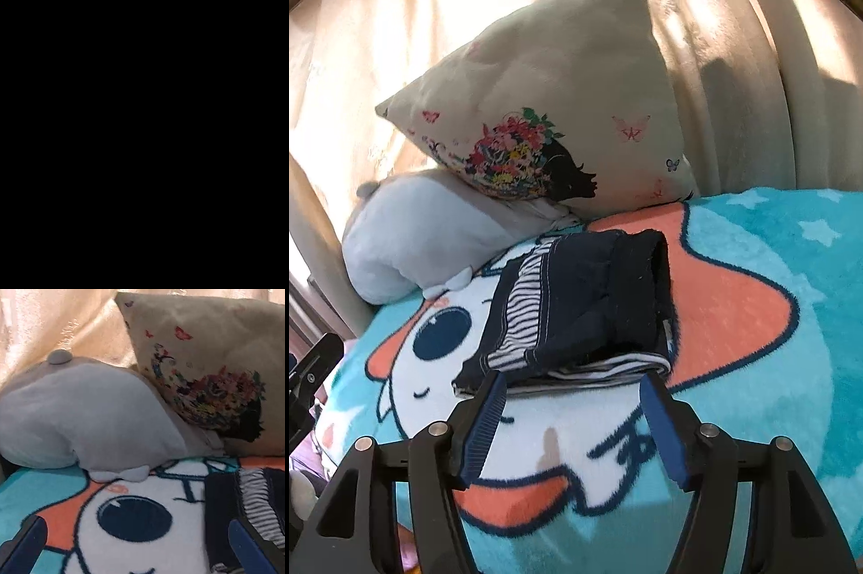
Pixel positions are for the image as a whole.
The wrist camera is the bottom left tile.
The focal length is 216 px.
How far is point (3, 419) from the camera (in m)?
0.364
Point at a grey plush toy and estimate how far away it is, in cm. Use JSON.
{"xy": [84, 415], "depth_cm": 32.7}
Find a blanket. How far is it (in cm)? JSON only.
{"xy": [140, 570], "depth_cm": 20.6}
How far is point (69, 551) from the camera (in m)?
0.229
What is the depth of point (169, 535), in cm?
24.9
